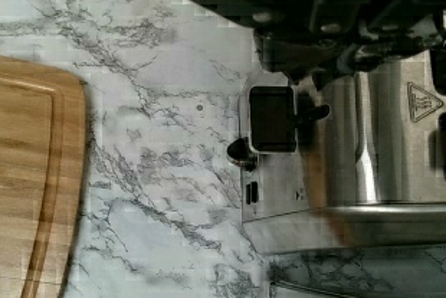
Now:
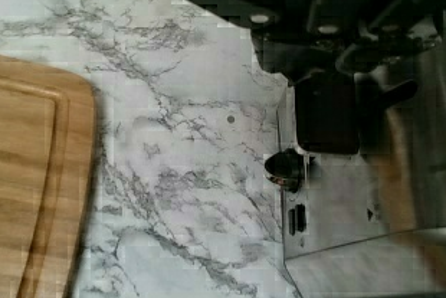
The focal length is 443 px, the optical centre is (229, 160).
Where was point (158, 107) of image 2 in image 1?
[138, 97]
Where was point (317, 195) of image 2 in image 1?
[266, 176]
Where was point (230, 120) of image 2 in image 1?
[199, 108]
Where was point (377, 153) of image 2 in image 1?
[308, 152]
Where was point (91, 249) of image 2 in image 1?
[87, 217]
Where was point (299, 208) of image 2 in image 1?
[253, 184]
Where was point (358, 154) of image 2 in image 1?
[295, 152]
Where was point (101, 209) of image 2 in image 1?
[94, 184]
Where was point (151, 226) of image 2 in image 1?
[136, 197]
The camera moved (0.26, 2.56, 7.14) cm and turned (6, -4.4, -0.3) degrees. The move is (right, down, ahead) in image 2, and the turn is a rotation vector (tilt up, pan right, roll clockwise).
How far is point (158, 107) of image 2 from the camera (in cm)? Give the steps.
Same point in image 1: (138, 97)
Lens distortion: small
Without the rotation = (138, 97) rotated by (-6, 4.4, 0.3) degrees = (174, 144)
Shift in y = 144 - 107 = 37 px
Pixels from centre = 144 - 160 = -16 px
Depth = (focal length * move down - pixels from centre * move ahead) / shift = (443 * 2.56 - (-16) * 7.14) / 37 = (1134.08 - (-114.24)) / 37 = 1248.32 / 37 = 33.7 cm
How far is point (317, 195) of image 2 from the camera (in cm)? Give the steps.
Same point in image 1: (266, 176)
Lens distortion: small
Without the rotation = (266, 176) rotated by (-6, 4.4, 0.3) degrees = (301, 223)
Shift in y = 223 - 195 = 28 px
Pixels from centre = 223 - 160 = 63 px
Depth = (focal length * move down - pixels from centre * move ahead) / shift = (443 * 2.56 - 63 * 7.14) / 28 = (1134.08 - 449.82) / 28 = 684.26 / 28 = 24.4 cm
